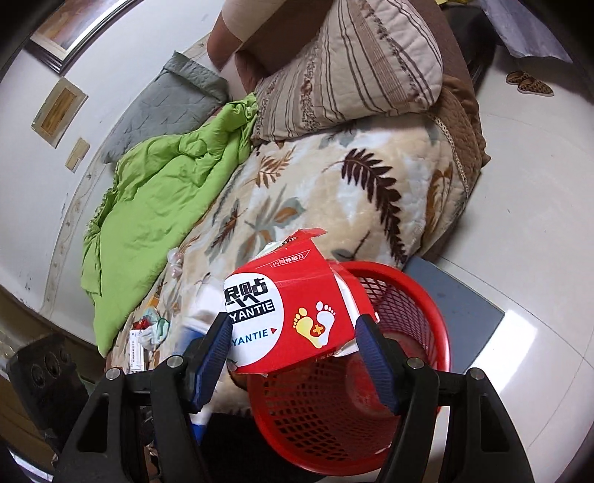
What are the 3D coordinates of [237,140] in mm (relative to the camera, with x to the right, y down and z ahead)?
(-184, -387, 674)

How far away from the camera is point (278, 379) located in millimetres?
249

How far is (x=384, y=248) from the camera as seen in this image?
294 millimetres

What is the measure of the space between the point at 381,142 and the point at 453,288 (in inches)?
10.00

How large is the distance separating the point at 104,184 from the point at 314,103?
3.615 feet

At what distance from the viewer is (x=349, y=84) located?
0.939 ft

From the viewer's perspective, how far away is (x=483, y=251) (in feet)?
1.550

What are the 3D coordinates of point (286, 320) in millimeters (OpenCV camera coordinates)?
(-4, 33, 114)

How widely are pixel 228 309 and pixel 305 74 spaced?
1.802 ft

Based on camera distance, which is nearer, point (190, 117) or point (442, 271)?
point (442, 271)

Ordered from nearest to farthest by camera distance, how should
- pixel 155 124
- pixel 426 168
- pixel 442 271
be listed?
1. pixel 426 168
2. pixel 442 271
3. pixel 155 124

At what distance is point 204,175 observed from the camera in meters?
0.722

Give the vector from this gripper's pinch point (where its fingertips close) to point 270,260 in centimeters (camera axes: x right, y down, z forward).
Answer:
(-1.5, -3.4, 0.5)

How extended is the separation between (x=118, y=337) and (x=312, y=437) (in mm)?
983

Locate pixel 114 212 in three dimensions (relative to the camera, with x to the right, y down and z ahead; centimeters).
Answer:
(-83.4, -20.8, 81.3)

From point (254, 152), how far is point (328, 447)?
75.2 cm

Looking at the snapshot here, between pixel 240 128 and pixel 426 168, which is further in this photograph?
pixel 240 128

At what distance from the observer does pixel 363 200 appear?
0.922ft

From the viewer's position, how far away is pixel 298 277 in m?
0.124

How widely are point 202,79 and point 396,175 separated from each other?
93.8 centimetres

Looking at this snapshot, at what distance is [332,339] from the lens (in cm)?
11.2

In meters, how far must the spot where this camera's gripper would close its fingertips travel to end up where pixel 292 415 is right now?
0.174

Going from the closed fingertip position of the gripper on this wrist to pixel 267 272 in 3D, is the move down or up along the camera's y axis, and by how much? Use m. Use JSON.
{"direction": "up", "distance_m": 0.028}

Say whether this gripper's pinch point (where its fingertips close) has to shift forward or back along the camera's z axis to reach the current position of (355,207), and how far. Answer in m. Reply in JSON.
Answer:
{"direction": "forward", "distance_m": 0.154}

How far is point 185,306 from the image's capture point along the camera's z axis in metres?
0.449

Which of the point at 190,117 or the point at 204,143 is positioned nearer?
the point at 204,143

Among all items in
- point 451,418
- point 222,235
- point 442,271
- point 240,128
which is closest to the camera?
point 451,418
